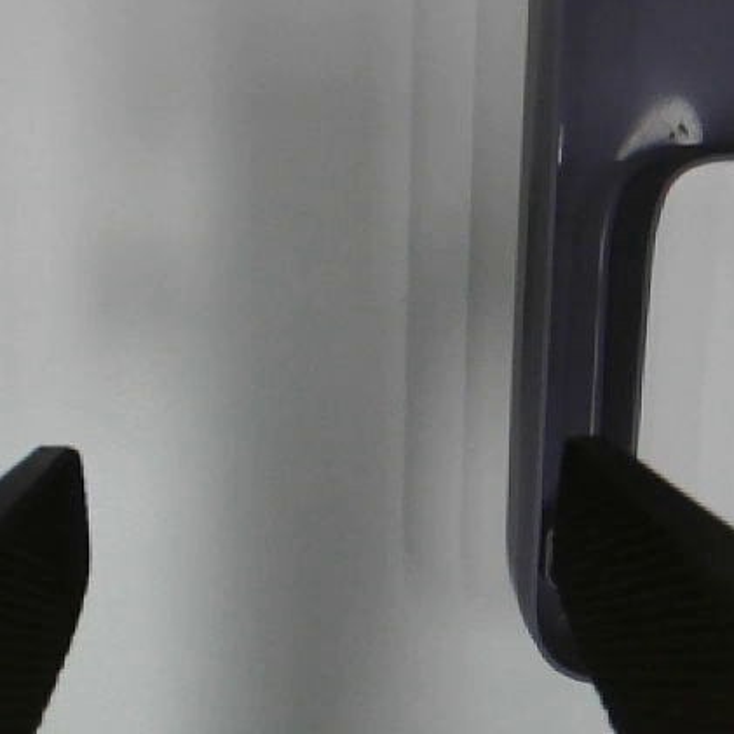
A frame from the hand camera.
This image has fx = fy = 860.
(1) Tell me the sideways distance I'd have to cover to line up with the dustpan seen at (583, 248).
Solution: right by 8.1 cm
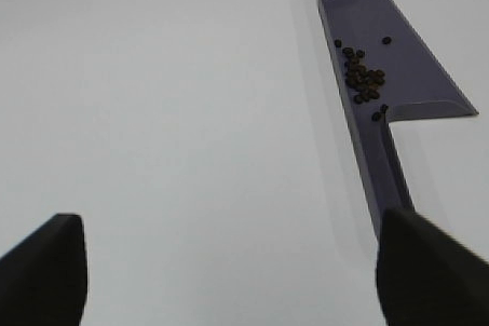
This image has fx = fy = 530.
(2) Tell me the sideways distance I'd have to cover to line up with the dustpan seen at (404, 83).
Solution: right by 17.3 cm
